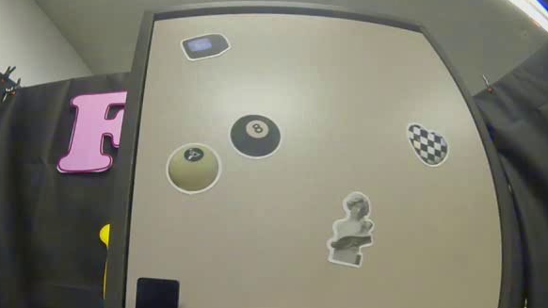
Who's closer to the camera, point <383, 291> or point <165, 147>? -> point <383, 291>
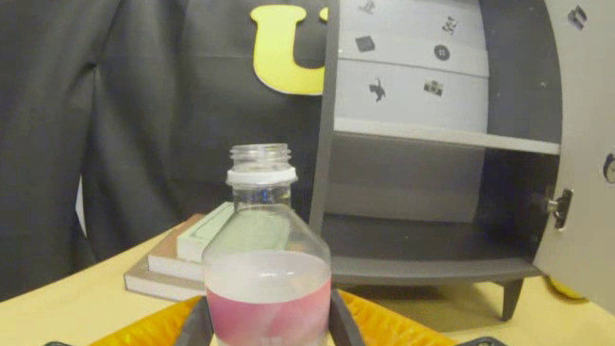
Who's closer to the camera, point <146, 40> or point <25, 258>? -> point <25, 258>
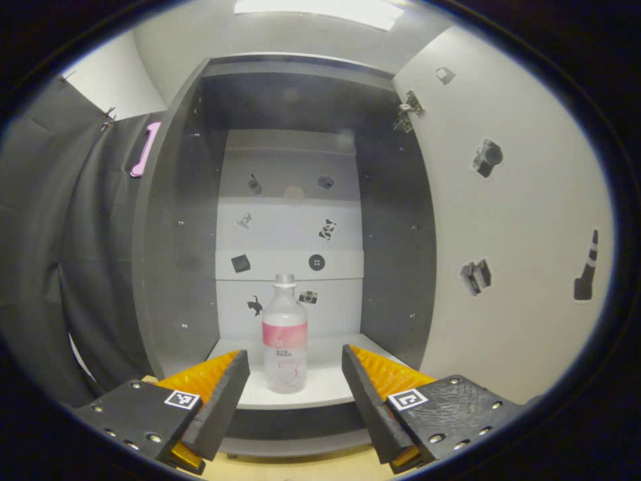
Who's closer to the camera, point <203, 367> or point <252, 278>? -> point <203, 367>
